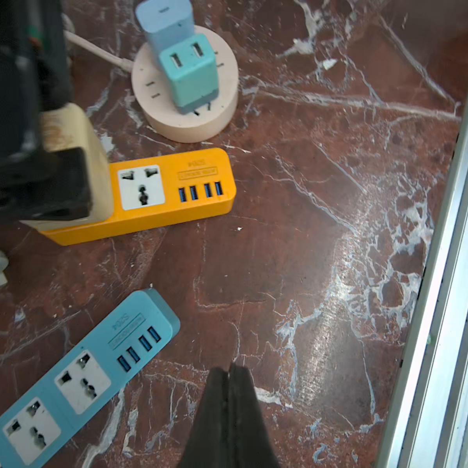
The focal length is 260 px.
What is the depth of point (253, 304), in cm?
24.6
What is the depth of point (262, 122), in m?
0.273
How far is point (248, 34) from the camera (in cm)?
28.7
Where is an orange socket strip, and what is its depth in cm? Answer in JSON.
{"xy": [196, 184], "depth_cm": 22.5}
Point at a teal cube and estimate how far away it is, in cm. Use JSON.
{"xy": [188, 59], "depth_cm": 19.8}
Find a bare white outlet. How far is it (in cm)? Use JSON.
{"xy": [81, 382], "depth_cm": 21.0}
